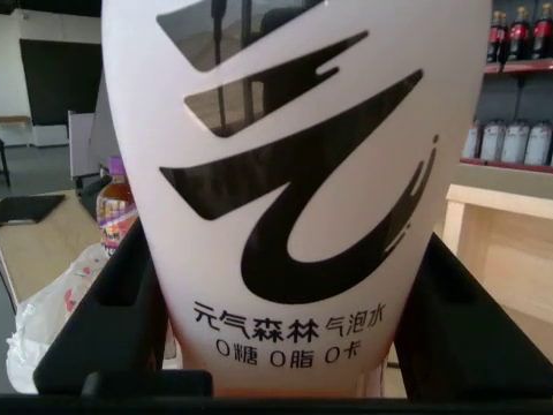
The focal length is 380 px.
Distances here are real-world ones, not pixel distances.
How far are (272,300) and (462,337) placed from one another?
0.037 metres

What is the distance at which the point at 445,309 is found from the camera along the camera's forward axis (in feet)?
0.266

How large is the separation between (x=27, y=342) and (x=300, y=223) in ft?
1.039

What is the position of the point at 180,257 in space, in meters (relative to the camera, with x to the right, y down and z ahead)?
(-0.019, 0.010, 0.071)

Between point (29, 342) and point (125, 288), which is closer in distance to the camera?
point (125, 288)

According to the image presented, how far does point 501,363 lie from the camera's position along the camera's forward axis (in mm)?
70

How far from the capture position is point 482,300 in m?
0.085

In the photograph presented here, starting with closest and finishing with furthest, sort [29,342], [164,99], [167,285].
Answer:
1. [164,99]
2. [167,285]
3. [29,342]

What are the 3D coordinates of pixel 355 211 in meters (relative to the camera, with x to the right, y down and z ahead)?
(0.013, 0.001, 0.064)

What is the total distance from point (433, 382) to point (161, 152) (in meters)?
0.069

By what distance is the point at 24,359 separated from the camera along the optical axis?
276 millimetres

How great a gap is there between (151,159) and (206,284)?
26 mm

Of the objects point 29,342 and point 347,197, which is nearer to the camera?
point 347,197

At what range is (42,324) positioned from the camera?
30.3 cm

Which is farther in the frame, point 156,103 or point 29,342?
point 29,342

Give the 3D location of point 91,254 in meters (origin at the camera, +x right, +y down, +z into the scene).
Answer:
(-0.197, 0.050, 0.384)

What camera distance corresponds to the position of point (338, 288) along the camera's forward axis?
0.071 m

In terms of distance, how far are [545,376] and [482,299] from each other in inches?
0.76

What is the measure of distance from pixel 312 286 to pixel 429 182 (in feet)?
0.090

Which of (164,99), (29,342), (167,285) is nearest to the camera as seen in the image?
(164,99)

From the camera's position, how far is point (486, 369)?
0.068 metres

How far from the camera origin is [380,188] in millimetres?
63

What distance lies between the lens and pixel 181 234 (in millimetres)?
68
